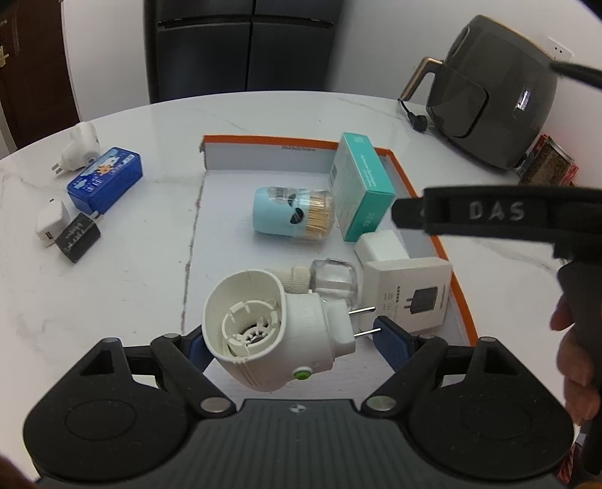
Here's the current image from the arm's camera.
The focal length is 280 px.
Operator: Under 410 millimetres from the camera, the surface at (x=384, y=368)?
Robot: Yes
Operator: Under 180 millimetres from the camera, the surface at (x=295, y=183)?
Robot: No
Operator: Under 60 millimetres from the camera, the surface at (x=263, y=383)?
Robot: No
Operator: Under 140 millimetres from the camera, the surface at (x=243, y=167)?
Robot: No
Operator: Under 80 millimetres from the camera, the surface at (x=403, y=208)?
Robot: No
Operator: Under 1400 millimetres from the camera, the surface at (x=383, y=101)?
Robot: Yes
